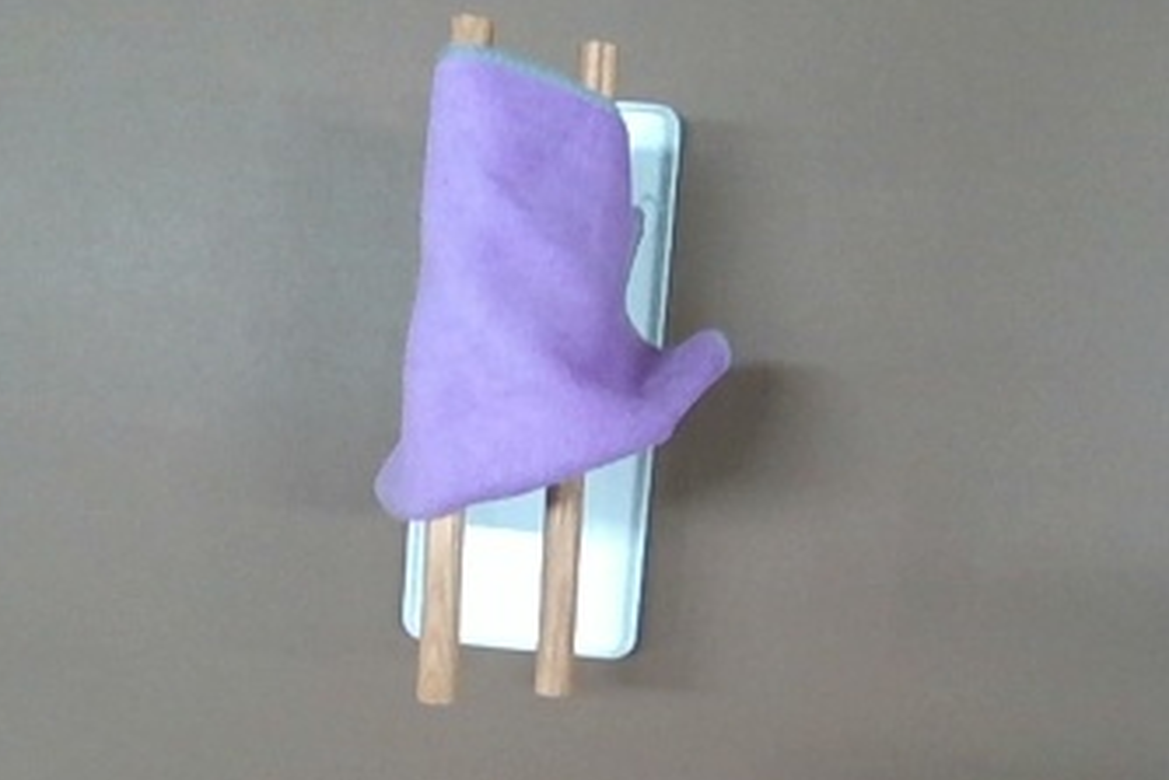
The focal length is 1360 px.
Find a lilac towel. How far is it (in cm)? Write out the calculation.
Location: (533, 386)
Endpoints: (544, 483), (599, 99)
Size in the image = sqrt((599 - 544)**2 + (483 - 99)**2) = 388 px
Real size ~ 14.0 cm
Depth = focal length * real size / size in the image = 1360 * 14.0 / 388 = 49.1 cm
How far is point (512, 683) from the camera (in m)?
0.62
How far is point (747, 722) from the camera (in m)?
0.62
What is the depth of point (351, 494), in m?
0.62
